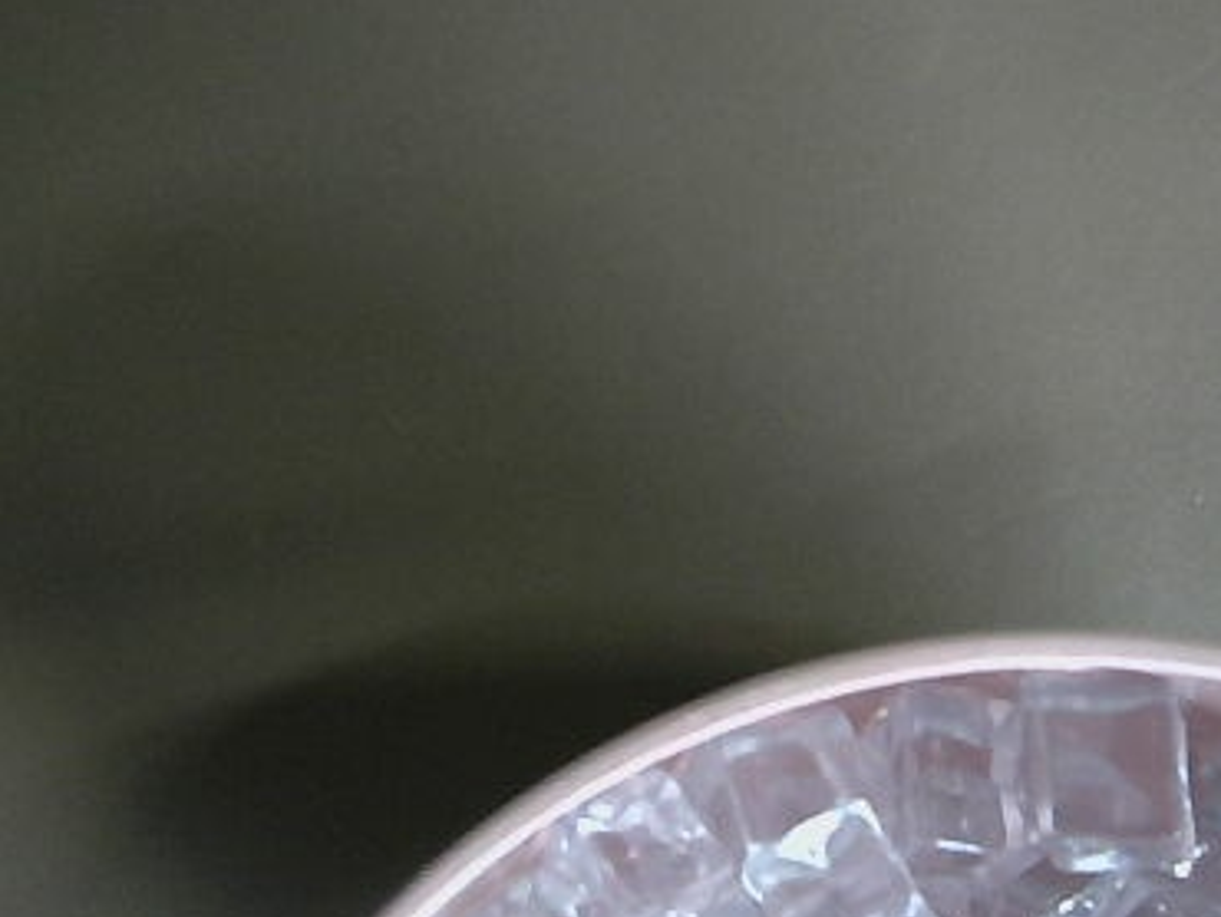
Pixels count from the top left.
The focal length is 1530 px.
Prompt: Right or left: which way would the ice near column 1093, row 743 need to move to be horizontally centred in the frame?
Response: Left

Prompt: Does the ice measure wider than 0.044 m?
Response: Nope

